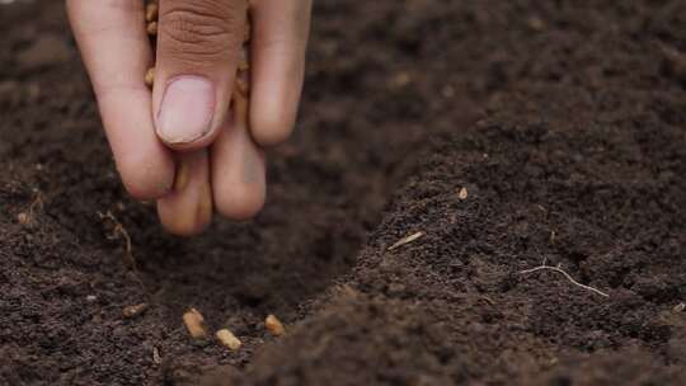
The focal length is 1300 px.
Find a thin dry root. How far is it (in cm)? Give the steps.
Position in the image: (565, 276)
Opposite edges: (520, 271), (609, 295)
Apparent span = sqrt((609 - 520)^2 + (295 - 271)^2) = 92 px
True span: about 2.5 cm
Depth = focal length * true span / apparent span = 1300 * 2.5 / 92 = 35.3 cm
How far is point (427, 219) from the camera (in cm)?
36.5
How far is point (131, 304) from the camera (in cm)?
36.6
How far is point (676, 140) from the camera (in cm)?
39.9
